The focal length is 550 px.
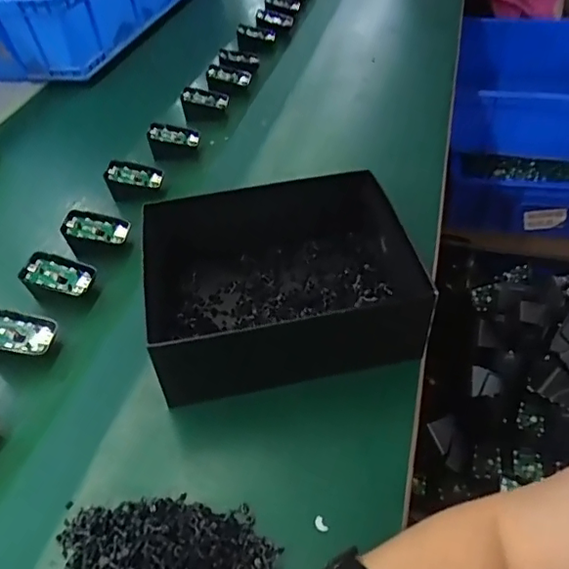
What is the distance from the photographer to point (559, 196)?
39.03 inches

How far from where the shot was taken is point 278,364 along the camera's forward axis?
0.46 meters

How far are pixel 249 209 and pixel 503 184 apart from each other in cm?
63.2

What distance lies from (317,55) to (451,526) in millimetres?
872

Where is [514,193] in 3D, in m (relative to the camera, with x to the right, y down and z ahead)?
(0.427, -0.170, 1.023)

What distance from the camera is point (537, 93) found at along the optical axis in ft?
2.82

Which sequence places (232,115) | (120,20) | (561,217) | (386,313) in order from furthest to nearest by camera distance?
(561,217) → (120,20) → (232,115) → (386,313)

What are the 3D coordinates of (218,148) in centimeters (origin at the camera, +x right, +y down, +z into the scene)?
(-9.2, -19.1, 77.2)

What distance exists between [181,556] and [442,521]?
172 millimetres

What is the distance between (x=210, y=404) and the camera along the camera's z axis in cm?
46.8

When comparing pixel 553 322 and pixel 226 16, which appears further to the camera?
pixel 226 16

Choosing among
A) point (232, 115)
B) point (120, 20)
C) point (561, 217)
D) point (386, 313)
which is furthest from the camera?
point (561, 217)

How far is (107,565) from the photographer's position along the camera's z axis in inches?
14.56

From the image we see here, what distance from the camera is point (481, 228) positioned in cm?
109.2

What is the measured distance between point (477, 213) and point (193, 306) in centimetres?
72.0

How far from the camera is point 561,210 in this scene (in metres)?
1.02

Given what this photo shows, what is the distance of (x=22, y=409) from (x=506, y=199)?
2.928 ft

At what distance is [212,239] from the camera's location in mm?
567

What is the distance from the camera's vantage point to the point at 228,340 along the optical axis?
0.42 metres

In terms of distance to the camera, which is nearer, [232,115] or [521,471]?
[521,471]

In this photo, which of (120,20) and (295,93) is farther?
(295,93)

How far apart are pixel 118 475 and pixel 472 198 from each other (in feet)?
2.76

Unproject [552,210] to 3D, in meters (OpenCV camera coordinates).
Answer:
(0.496, -0.136, 1.019)
